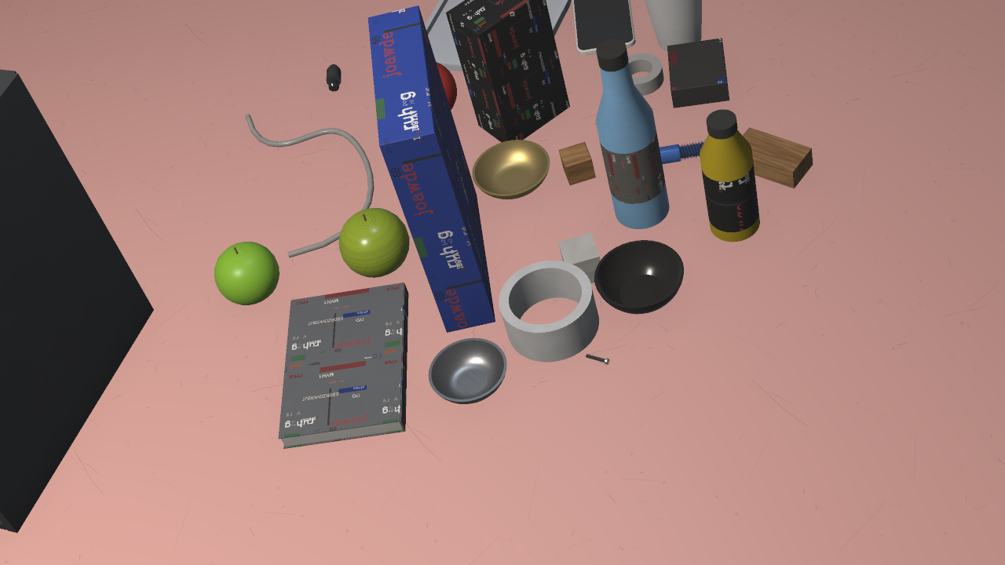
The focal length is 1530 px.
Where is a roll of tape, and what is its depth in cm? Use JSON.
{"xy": [542, 288], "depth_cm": 160.6}
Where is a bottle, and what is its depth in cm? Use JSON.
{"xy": [729, 179], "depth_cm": 155.0}
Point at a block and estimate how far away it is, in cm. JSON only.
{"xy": [778, 158], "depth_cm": 165.2}
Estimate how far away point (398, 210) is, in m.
1.755
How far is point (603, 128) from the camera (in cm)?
156.5
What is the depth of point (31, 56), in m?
2.105
